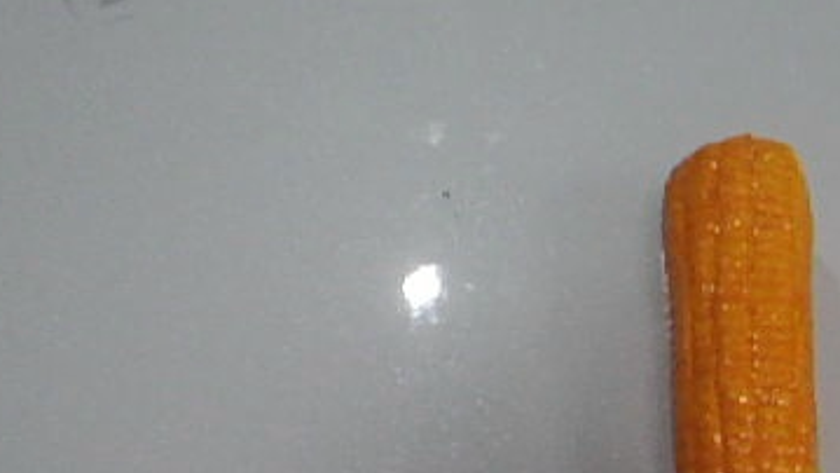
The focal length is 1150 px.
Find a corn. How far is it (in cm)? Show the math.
Location: (738, 228)
Edges: (675, 370), (813, 367)
Span in pixels = √((813 - 675)² + (370 - 367)²) = 138 px
Physical span ≈ 3.7 cm
Depth = focal length × physical span / span in pixels = 1150 × 3.7 / 138 = 30.8 cm
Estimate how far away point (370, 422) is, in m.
0.35
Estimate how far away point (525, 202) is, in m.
0.38
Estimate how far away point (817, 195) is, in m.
0.37
